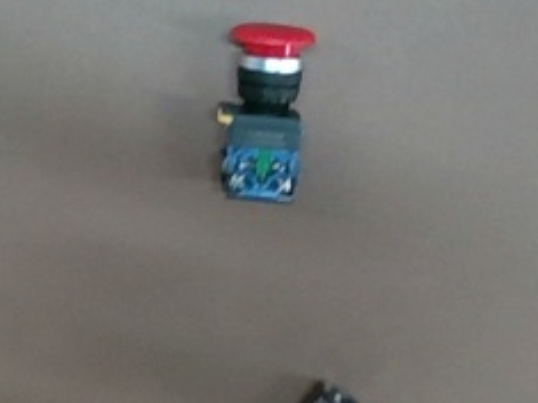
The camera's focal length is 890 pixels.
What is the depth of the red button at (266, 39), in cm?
40.0
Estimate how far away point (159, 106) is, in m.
0.43
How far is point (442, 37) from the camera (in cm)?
41.6
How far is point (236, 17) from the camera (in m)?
0.41
